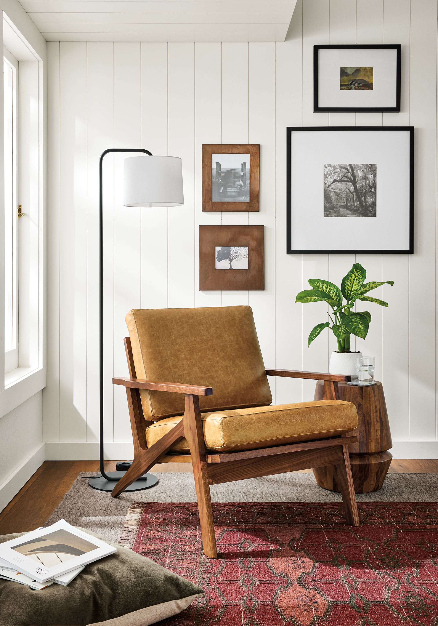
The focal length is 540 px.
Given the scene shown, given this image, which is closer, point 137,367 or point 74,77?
point 137,367

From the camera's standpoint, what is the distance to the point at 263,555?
1.92 metres

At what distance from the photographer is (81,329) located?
317 cm

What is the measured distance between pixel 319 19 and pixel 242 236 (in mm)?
1328

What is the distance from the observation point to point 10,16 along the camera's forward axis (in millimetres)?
2555

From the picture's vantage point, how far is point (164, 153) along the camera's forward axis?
3.16 m

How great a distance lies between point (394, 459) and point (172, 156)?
7.05 ft

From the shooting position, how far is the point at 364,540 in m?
2.04

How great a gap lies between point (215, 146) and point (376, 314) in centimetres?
136

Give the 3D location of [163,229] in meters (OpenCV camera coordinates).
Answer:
(-0.32, -0.49, 3.17)

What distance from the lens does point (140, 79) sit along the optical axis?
3133 millimetres

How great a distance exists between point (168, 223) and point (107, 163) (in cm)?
50

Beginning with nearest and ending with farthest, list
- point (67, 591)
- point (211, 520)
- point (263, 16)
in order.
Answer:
point (67, 591)
point (211, 520)
point (263, 16)

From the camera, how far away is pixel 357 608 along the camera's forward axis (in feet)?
5.20

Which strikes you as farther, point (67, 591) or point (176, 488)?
point (176, 488)

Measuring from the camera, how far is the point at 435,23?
3133 mm

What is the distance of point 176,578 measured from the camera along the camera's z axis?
1558 mm

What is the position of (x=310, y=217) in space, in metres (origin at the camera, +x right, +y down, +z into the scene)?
(0.54, -0.56, 3.17)

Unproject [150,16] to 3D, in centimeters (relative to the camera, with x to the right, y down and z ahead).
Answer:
(-36, -155, 284)

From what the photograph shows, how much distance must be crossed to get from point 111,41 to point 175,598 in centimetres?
290

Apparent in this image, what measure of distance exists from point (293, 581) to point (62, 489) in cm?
137

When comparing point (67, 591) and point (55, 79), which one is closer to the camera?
point (67, 591)

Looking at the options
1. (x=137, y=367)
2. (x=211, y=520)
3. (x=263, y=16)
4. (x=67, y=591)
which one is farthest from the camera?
(x=263, y=16)
